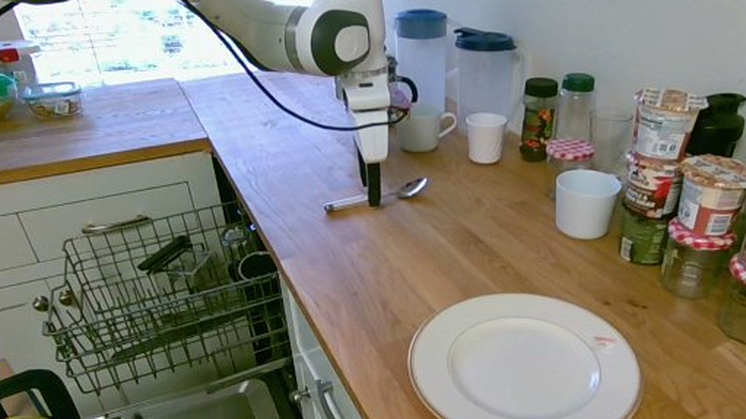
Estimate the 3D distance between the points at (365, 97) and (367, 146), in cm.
7.1
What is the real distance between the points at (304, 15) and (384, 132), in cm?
19.0
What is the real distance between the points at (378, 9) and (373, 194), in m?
0.28
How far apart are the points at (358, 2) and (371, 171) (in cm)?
24.7
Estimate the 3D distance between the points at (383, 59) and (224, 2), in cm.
23.5
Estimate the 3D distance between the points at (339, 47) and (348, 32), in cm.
2.4
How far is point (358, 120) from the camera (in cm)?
83.7
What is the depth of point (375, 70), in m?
0.86
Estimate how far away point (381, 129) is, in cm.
84.6
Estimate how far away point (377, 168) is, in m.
0.92
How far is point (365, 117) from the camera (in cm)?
83.9
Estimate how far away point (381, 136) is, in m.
0.85
